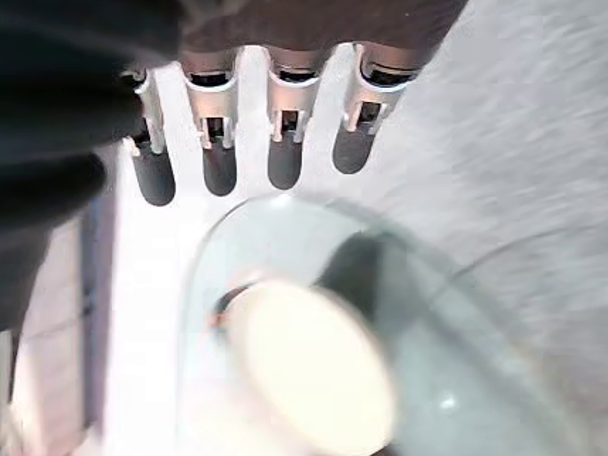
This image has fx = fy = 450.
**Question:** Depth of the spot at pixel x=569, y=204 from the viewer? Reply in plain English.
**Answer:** That's 653 millimeters.

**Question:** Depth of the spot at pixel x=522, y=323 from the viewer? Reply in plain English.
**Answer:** That's 723 millimeters.

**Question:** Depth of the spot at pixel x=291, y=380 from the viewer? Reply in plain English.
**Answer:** That's 466 millimeters.

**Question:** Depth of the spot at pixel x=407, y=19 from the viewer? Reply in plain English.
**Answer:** That's 85 millimeters.

